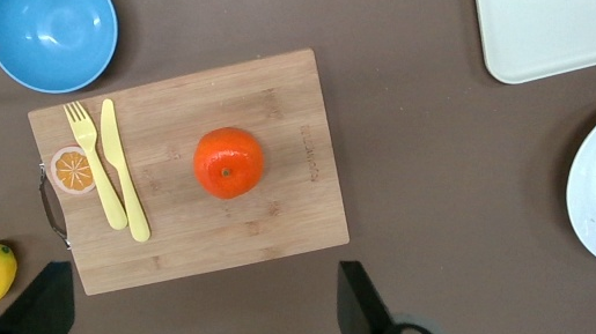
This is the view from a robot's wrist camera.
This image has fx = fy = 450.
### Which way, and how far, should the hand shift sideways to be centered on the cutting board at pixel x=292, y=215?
0.077 metres right

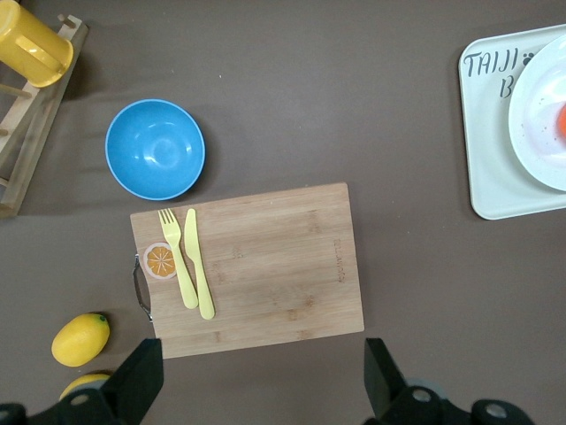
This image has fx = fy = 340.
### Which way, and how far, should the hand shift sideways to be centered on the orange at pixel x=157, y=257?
0.184 metres left

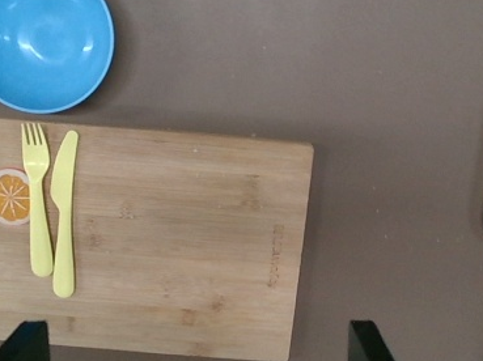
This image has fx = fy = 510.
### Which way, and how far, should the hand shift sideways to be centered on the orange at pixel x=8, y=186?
0.211 metres left

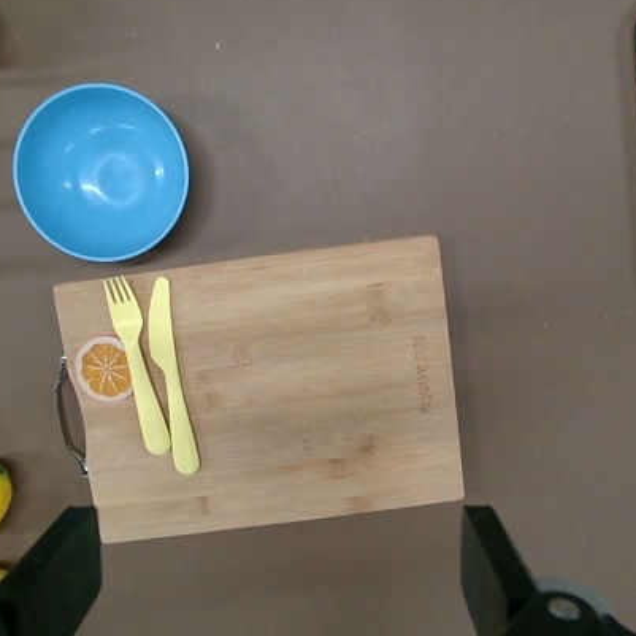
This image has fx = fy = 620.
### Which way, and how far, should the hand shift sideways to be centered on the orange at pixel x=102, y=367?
0.177 metres left

